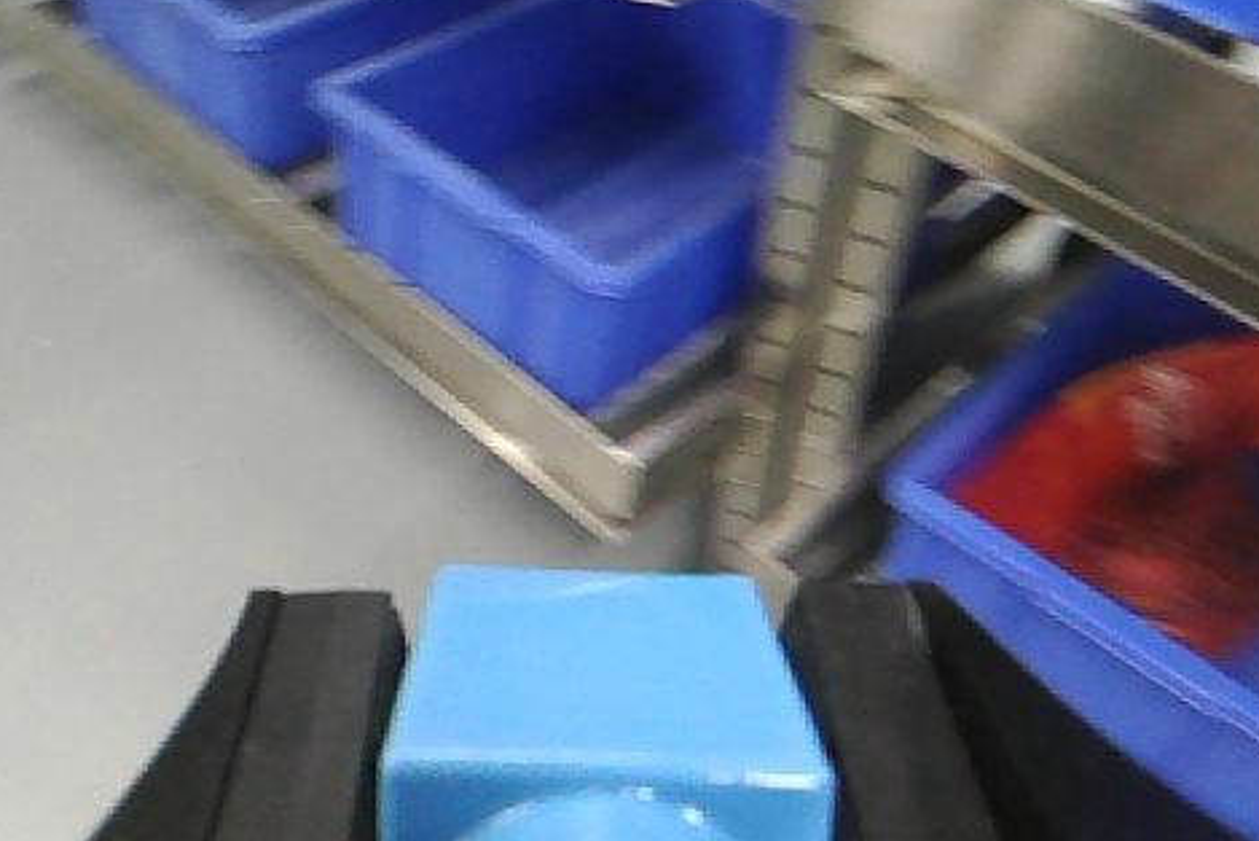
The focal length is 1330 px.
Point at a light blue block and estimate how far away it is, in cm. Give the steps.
Pixel: (608, 775)
Edges: (382, 791), (830, 791)
Apparent size = 830 − 382 = 448 px
Real size ≈ 2.9 cm
Depth = focal length × real size ÷ apparent size = 1330 × 2.9 ÷ 448 = 8.6 cm
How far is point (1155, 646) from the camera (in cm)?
86.4
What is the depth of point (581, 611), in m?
0.105
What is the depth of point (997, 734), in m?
0.088
